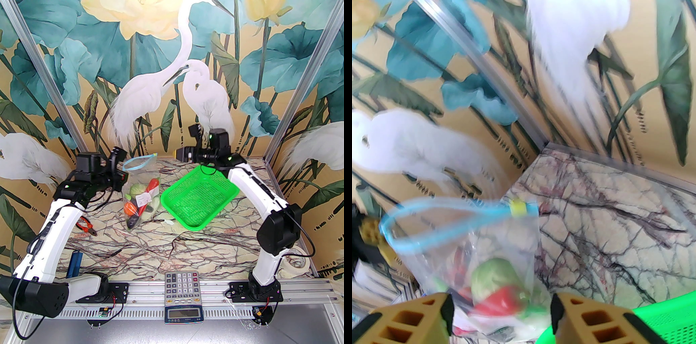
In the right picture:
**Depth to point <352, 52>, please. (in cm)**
41.6 centimetres.

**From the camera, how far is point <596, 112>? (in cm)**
48.9 centimetres.

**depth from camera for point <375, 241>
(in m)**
0.216 metres.

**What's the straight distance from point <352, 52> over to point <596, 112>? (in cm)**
67.9 centimetres.

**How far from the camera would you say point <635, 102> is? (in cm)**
36.9 centimetres.

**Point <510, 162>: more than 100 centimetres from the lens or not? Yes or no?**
No.

